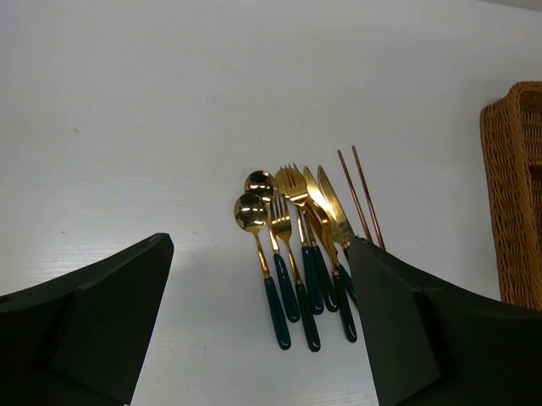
Question: Tell me if the surface at (353, 106) is nearer to the camera than 90 centimeters. Write 1 for yes and 0 for no.
Answer: 1

Question: Tell me if the surface at (329, 327) is nearer to the camera than 23 centimeters. Write 1 for yes and 0 for no.
Answer: 0

Question: Tell me if the surface at (476, 205) is nearer to the camera than 89 centimeters. Write 1 for yes and 0 for no.
Answer: 1

Question: Tell me if the surface at (40, 301) is nearer to the camera than 20 centimeters. Write 1 for yes and 0 for no.
Answer: 1

Question: Tell me if the surface at (14, 257) is nearer to the camera than 14 centimeters. Write 1 for yes and 0 for no.
Answer: 0

Question: Tell me if the surface at (461, 293) is nearer to the camera than 12 centimeters. Write 1 for yes and 0 for no.
Answer: 1

Question: Depth reading at the surface at (377, 49)? Answer in cm. Digits only.
Answer: 49.3

Question: Say how far the surface at (353, 106) is from the surface at (461, 293). Answer in cm. Digits only.
Answer: 42.1

